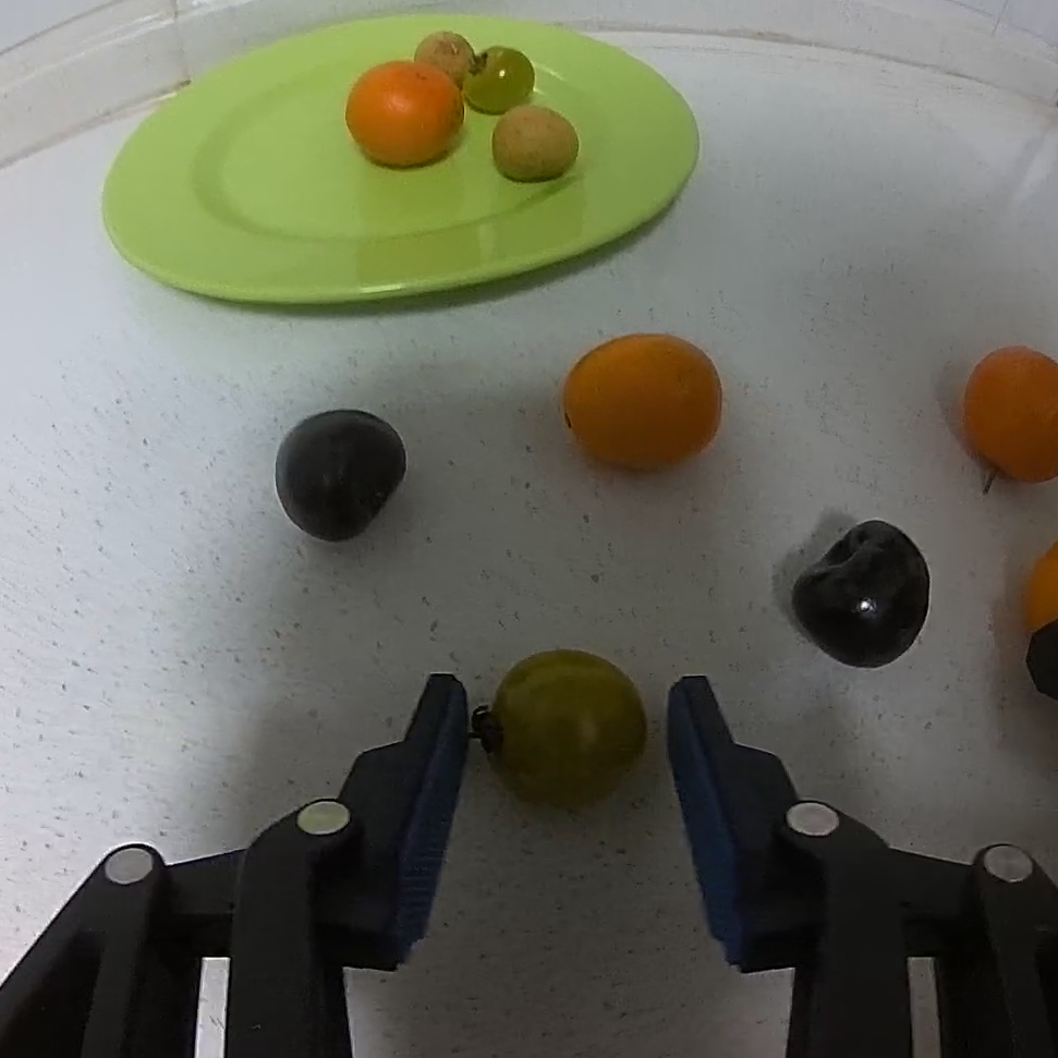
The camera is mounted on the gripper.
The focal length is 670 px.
Compare the green fruit seen at x=564, y=726 with the dark wrinkled fruit seen at x=341, y=460: which one is closer to the camera? the green fruit
how wide would u say the green fruit seen at x=564, y=726 is 27 mm
How far back from the lens is the green plate seen at x=244, y=190? 195 mm
